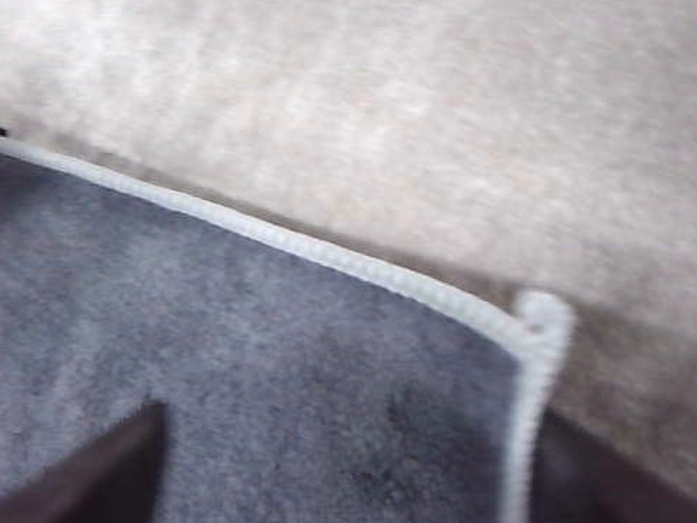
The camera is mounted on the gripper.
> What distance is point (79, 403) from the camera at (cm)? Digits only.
19.9
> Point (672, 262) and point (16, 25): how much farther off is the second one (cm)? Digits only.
17.1
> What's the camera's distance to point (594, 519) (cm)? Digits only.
9.2
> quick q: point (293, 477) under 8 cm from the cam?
no
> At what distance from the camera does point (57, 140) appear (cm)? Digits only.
25.1
